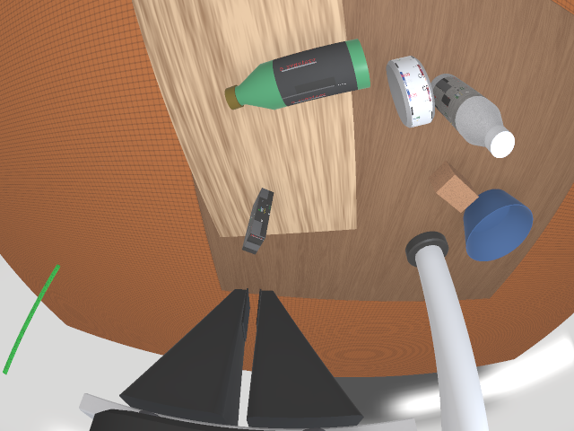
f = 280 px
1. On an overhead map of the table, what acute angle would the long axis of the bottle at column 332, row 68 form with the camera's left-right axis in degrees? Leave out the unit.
18
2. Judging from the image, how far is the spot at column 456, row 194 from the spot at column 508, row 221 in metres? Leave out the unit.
0.192
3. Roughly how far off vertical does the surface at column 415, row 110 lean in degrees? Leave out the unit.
79
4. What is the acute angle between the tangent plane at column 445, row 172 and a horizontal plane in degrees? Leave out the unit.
90
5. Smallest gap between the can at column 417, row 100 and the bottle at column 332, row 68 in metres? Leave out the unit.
0.028
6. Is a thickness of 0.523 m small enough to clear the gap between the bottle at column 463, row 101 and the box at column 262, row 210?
no
